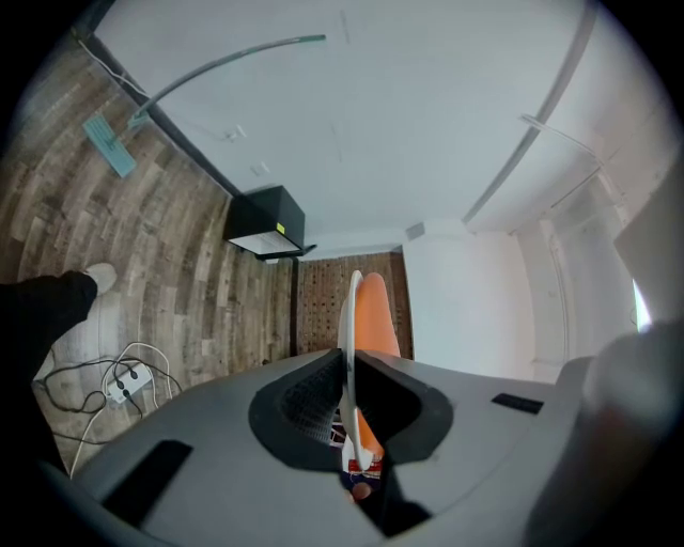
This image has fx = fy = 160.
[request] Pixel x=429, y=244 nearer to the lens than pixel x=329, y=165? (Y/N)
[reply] N.
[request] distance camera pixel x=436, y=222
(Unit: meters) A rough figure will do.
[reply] 1.5 metres.
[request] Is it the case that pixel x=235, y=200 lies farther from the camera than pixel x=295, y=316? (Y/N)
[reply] N.
